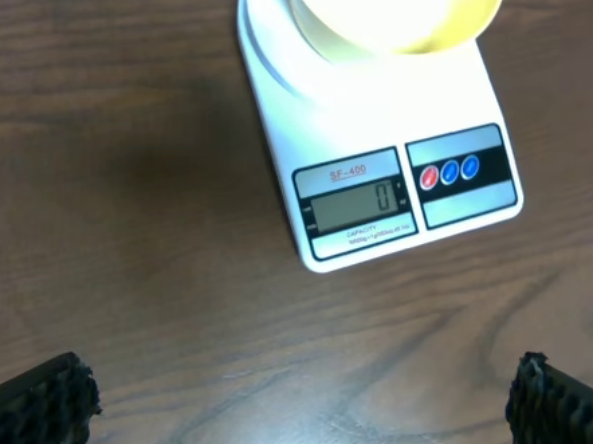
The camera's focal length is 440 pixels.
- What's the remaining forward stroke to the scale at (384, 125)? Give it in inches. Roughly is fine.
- 8 inches.
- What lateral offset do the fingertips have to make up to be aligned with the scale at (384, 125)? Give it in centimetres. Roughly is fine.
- Right: 5 centimetres.
